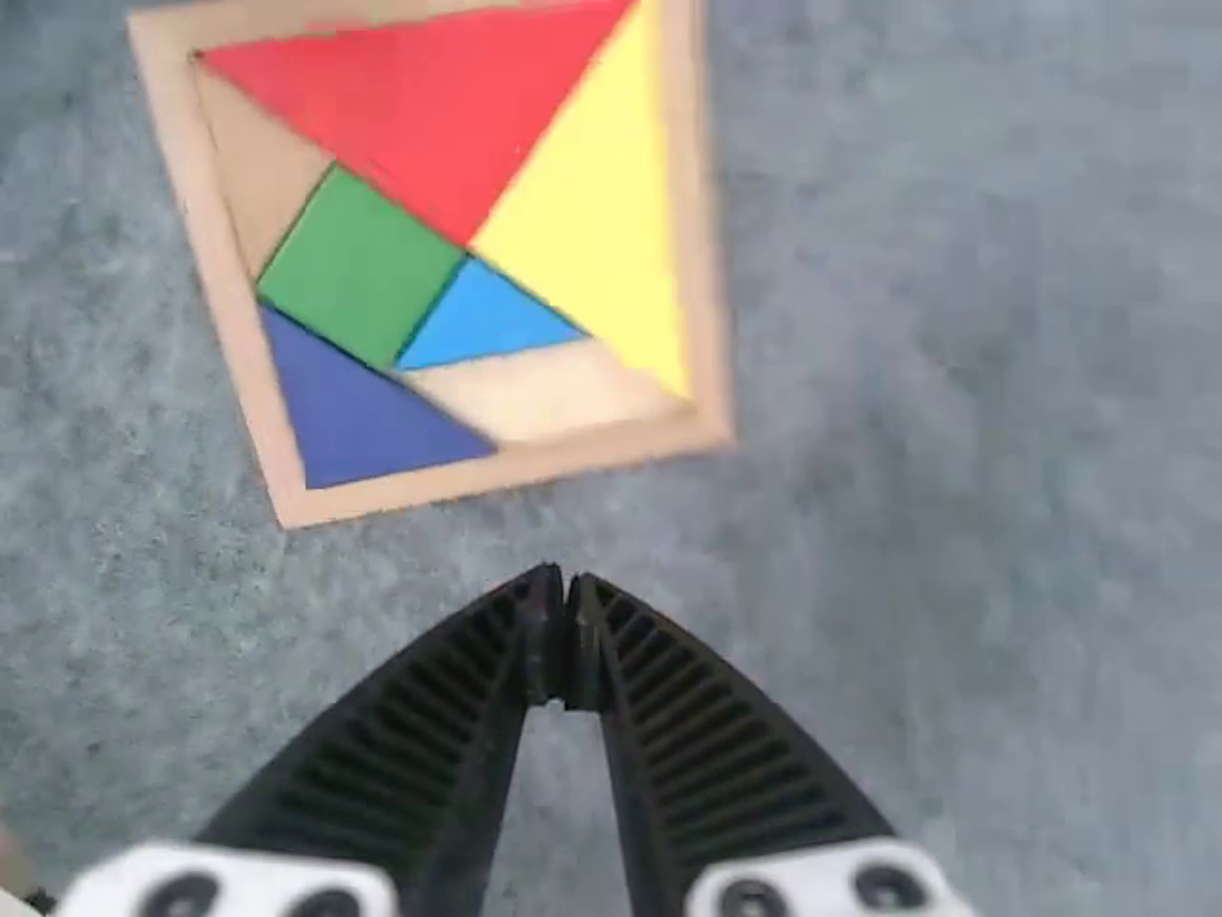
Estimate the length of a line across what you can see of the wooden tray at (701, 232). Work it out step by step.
Physical size: about 13.2 cm
Opposite edges: (199, 268), (716, 227)
Apparent size = sqrt((716 - 199)^2 + (268 - 227)^2) = 519 px
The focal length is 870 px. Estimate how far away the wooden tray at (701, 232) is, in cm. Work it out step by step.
Distance = focal length * physical size / apparent size = 870 * 13.2 / 519 = 22.1 cm
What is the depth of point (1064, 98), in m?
0.240
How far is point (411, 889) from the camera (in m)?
0.076
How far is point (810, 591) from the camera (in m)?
0.280
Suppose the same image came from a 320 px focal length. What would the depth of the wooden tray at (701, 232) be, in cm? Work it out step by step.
Distance = focal length * physical size / apparent size = 320 * 13.2 / 519 = 8.1 cm
